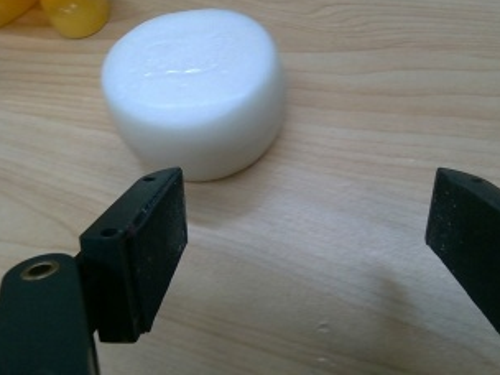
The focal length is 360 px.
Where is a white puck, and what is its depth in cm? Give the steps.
Location: (198, 92)
Edges: (116, 122), (279, 67)
Size in the image = sqrt((279 - 116)^2 + (122 - 67)^2) = 172 px
True size: about 5.8 cm
Distance from the camera = focal length * true size / size in the image = 360 * 5.8 / 172 = 12.1 cm
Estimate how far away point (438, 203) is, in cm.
8.9
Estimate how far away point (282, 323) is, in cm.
11.2
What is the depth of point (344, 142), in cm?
14.7
